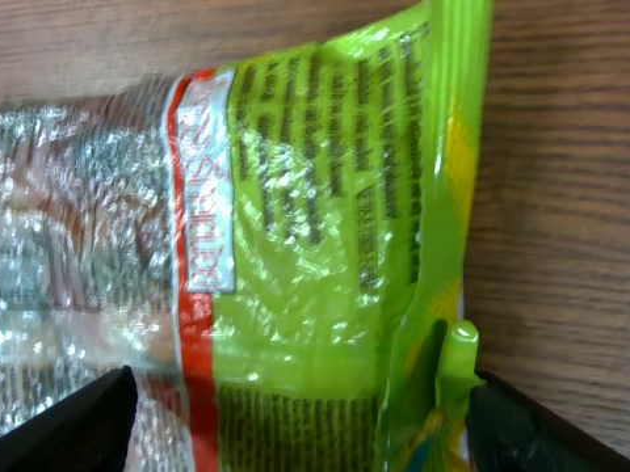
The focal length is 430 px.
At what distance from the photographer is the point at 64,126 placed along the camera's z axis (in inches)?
3.97

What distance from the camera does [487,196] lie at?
3.76 inches

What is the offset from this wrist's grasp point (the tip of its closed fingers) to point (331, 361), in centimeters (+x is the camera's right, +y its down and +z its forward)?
(0.6, -1.0, -1.3)

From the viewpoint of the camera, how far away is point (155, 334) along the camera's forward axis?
0.093 metres

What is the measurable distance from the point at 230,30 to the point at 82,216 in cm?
6.0

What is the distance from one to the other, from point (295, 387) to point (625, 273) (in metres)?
0.072

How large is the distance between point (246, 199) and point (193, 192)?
12mm

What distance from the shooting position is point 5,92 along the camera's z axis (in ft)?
0.430

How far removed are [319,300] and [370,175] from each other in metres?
0.026

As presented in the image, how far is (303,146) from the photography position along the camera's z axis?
0.261 ft

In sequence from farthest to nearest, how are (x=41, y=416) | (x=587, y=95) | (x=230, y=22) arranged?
(x=230, y=22) > (x=587, y=95) > (x=41, y=416)

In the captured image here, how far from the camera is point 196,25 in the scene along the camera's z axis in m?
0.112

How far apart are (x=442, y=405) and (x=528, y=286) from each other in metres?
0.032

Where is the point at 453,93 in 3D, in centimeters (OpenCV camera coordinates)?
(2.5, -2.6, 7.9)

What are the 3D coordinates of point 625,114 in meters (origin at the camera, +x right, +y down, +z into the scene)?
(0.063, -0.025, 0.088)

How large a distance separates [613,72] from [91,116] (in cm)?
11.5

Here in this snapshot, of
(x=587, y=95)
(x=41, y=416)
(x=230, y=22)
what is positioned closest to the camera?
(x=41, y=416)

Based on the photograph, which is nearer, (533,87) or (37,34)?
(533,87)

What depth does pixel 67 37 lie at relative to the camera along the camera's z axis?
0.404 ft

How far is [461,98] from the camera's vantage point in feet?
0.260

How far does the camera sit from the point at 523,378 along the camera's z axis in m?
0.096

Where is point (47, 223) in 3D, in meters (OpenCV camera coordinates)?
(-0.065, -0.003, 0.101)

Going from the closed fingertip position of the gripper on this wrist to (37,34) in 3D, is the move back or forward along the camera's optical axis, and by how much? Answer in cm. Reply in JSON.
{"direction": "forward", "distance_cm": 3.1}

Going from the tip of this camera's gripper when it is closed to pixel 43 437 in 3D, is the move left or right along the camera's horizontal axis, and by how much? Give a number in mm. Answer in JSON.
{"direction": "left", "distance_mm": 37}

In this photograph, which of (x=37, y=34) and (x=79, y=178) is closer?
(x=79, y=178)

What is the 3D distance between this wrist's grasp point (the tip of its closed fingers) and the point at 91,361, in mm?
52

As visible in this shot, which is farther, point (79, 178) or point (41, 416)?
point (79, 178)
